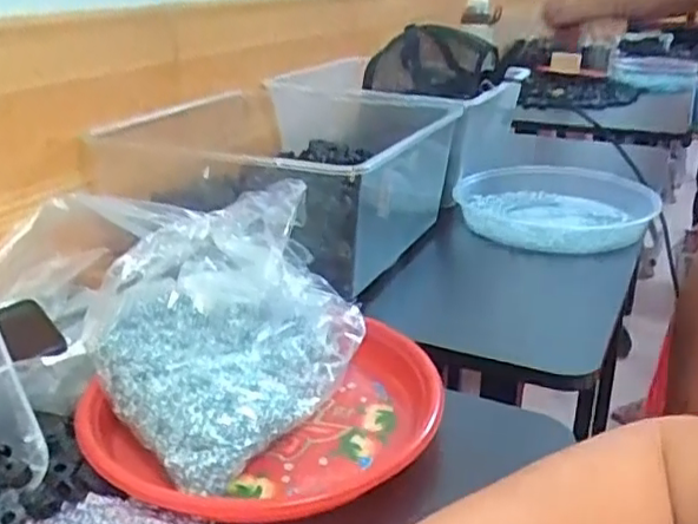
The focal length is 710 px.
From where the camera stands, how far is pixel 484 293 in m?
0.892

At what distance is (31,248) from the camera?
1.997 feet

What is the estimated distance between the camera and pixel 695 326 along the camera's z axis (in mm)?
830

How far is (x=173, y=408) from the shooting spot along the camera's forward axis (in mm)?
441

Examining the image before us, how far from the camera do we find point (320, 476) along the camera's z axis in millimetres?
440

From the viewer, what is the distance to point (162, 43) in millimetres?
749

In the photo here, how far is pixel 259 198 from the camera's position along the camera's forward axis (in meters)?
0.520

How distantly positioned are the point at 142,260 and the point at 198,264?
43 mm

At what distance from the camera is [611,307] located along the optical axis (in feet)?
2.974

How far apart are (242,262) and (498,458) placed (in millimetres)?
240

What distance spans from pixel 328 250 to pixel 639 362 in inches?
64.97

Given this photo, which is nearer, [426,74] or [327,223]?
[327,223]

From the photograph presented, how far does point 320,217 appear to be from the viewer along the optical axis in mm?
635

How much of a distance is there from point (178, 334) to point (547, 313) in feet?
1.833

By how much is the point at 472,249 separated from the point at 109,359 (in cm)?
46.3

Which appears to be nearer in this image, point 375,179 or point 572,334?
point 375,179

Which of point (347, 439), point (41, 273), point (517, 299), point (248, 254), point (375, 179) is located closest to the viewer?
point (347, 439)

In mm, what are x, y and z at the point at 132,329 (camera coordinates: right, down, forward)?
(-154, 48, 505)

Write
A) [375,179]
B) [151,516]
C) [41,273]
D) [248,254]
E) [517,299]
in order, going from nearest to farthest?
[151,516]
[248,254]
[41,273]
[375,179]
[517,299]

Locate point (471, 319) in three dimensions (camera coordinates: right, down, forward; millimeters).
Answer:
(163, 76, 944)

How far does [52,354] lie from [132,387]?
9.9 centimetres

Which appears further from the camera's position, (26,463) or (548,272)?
(548,272)

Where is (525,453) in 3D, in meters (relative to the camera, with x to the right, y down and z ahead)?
(0.130, 0.141, 0.521)
